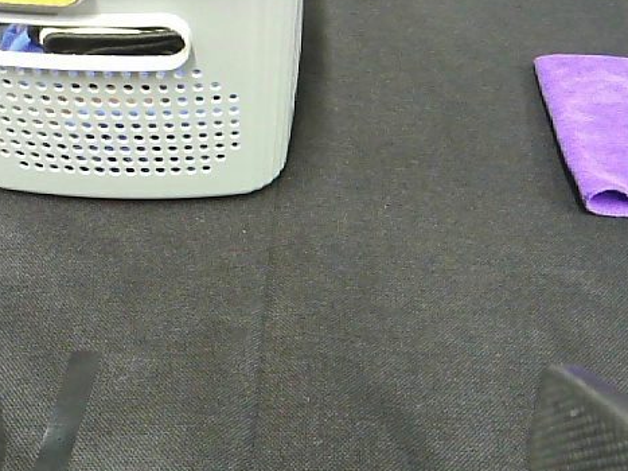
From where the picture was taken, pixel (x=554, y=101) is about 51.1 cm away.
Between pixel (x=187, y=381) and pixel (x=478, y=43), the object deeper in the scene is pixel (x=478, y=43).
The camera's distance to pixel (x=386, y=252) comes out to 43.5 cm.
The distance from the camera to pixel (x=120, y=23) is 34.2 cm.
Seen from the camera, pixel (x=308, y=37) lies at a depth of 58.0 cm.
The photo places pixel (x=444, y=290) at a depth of 41.7 cm.
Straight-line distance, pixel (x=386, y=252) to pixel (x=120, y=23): 21.3 cm.
